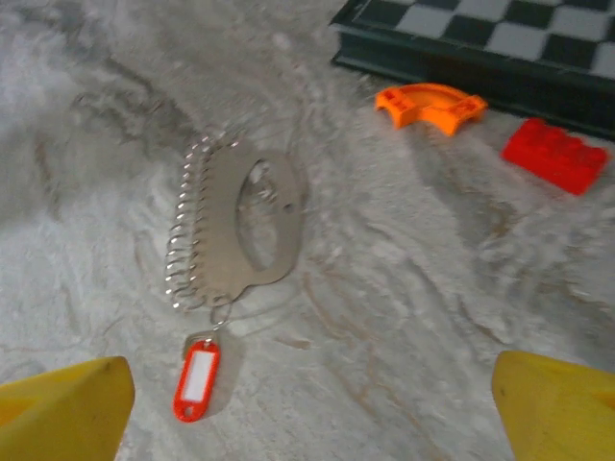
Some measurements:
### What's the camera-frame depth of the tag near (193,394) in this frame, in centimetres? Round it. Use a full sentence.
The estimated depth of the tag near (193,394) from the camera is 23 cm.

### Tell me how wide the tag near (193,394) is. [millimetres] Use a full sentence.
The estimated width of the tag near (193,394) is 22 mm.

